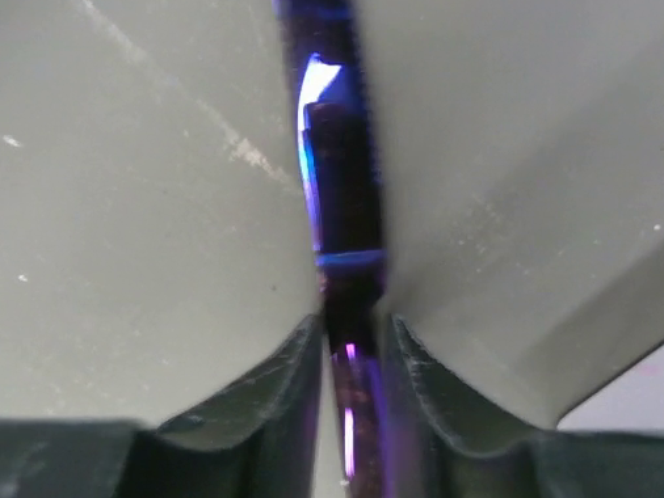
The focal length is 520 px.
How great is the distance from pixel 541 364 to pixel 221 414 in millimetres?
108

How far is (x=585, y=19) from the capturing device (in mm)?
116

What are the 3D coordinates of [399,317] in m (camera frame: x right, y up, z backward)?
(0.018, -0.019, -0.139)

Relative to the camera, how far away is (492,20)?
0.389ft

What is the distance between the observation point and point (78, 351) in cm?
16.2

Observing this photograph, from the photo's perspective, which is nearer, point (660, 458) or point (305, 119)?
point (660, 458)

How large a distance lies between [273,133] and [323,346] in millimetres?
61

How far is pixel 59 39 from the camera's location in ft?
0.424

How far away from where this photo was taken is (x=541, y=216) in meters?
0.134

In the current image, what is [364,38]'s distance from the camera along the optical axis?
0.123 metres

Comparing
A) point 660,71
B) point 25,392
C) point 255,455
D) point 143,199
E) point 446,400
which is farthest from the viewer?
point 25,392

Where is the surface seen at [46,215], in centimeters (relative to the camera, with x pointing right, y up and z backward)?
(-7.9, 0.9, -14.7)

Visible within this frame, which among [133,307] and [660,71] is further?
[133,307]

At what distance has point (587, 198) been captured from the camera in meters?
0.131

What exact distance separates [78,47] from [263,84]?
0.046 meters

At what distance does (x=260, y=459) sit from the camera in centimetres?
6.3

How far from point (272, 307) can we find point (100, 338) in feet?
0.179

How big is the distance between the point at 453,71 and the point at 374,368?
85mm

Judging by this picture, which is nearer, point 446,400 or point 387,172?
point 446,400

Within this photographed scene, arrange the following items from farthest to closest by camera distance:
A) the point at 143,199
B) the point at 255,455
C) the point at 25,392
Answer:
the point at 25,392 > the point at 143,199 > the point at 255,455

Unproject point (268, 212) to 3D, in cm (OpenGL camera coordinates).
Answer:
(-1.7, 1.0, -14.1)

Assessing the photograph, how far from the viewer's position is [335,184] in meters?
0.134

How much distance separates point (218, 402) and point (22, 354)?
11.1cm
